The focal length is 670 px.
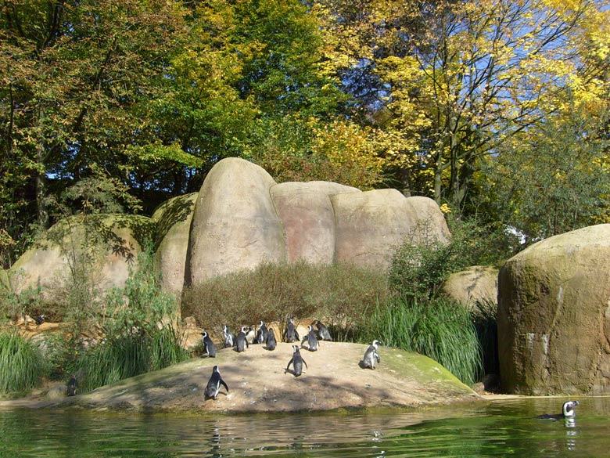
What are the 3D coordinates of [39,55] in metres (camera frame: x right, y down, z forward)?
(-7.90, -5.17, 19.86)

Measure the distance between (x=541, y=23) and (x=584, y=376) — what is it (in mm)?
17805

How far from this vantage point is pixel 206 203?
18.4 metres

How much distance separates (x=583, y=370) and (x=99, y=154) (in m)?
16.6

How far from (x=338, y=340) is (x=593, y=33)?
55.6 feet

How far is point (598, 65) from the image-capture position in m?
25.2

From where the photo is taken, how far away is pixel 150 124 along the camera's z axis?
69.5 ft

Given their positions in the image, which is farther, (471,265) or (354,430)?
(471,265)

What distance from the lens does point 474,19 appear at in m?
24.5

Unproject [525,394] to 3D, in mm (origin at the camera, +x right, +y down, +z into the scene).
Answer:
(3924, 2942, 11898)

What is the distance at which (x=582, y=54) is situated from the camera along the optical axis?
2497 cm

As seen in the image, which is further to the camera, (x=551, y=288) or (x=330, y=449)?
(x=551, y=288)

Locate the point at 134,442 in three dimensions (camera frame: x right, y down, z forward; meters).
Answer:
(-1.82, 2.28, 7.12)

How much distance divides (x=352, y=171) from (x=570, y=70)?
8.76 meters

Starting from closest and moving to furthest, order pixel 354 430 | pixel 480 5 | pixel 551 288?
pixel 354 430 → pixel 551 288 → pixel 480 5

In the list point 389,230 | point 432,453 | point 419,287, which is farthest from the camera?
point 389,230

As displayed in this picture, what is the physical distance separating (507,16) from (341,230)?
1172cm

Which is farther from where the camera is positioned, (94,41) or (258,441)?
(94,41)

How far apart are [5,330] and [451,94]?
56.5 feet

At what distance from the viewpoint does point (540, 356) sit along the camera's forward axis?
11.8m

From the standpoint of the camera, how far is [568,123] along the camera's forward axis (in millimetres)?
18125

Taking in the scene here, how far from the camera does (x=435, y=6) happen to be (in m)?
25.6

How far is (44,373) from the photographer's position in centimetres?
1347
